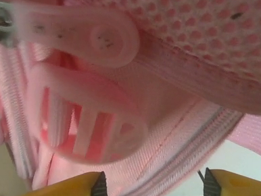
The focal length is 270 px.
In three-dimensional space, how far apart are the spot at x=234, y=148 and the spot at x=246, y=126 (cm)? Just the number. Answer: 2.2
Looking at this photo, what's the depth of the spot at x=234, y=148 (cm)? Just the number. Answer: 18.2
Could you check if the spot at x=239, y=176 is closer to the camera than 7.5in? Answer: yep
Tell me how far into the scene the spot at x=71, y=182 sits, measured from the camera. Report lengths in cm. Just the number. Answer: 8.3
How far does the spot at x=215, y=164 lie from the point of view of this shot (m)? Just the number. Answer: 0.202
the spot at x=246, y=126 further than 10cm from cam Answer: yep
